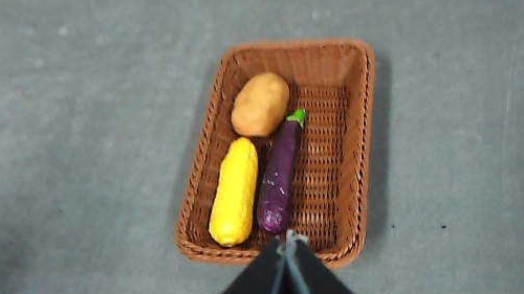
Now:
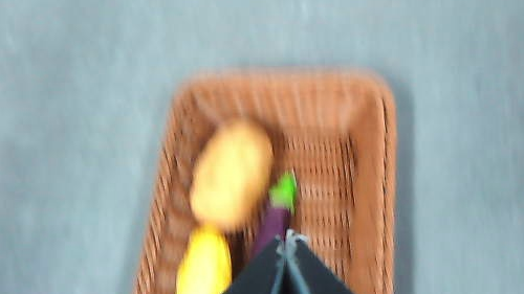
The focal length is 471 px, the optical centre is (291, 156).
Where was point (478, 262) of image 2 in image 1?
[434, 162]
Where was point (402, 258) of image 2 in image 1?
[380, 162]
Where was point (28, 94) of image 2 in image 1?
[112, 70]
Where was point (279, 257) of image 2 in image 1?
on the gripper
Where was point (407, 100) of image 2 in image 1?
[385, 66]
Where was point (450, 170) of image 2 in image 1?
[415, 107]
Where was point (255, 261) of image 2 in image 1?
on the gripper
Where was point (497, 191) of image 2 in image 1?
[448, 119]
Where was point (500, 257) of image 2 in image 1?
[450, 159]
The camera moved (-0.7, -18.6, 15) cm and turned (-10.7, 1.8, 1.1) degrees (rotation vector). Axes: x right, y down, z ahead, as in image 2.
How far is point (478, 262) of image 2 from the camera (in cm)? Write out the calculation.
Same point in image 1: (434, 162)
Lens distortion: small
Corrected for the turn = (434, 162) rotated by (10.7, -1.8, -1.1) degrees = (419, 71)
Parallax in y = 71 − 262 = -191 px
Pixels from centre = 71 − 156 = -85 px
Depth = (focal length × move down − pixels from centre × move ahead) ÷ parallax = (471 × (-18.6) − (-85) × 15) ÷ (-191) = (-8760.6 − (-1275)) ÷ (-191) = -7485.6 ÷ (-191) = 39.2 cm
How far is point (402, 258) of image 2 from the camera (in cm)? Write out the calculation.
Same point in image 1: (380, 162)
Lens distortion: small
Corrected for the turn = (380, 162) rotated by (10.7, -1.8, -1.1) degrees = (365, 72)
Parallax in y = 72 − 258 = -186 px
Pixels from centre = 72 − 156 = -84 px
Depth = (focal length × move down − pixels from centre × move ahead) ÷ parallax = (471 × (-18.6) − (-84) × 15) ÷ (-186) = (-8760.6 − (-1260)) ÷ (-186) = -7500.6 ÷ (-186) = 40.3 cm
